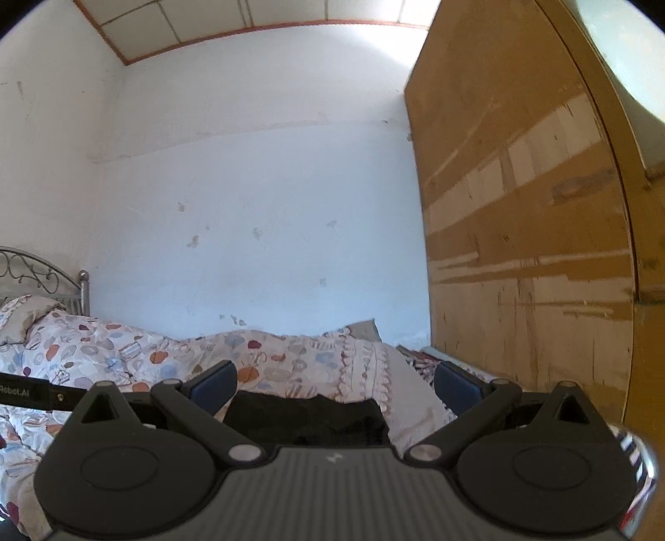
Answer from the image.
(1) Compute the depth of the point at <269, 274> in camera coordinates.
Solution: 1.73 m
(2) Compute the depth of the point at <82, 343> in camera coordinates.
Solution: 0.71 m
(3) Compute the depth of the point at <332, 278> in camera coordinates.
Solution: 1.74 m
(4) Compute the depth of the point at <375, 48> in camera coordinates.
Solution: 1.79 m
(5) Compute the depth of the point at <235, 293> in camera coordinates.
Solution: 1.72 m
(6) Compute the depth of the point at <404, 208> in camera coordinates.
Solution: 1.76 m
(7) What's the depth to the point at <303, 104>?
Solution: 1.76 m
